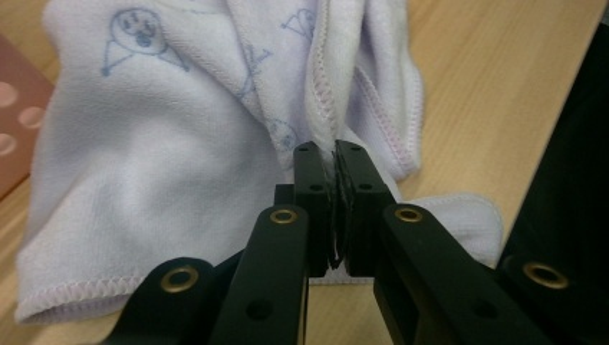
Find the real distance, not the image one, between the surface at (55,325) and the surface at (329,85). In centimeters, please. 12.3
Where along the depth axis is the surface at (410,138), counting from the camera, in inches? 5.4
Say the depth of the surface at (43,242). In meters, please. 0.096
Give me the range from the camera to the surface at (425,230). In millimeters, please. 69
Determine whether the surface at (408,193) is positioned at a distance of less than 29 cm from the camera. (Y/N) Y
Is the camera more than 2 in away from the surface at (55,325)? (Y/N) Y
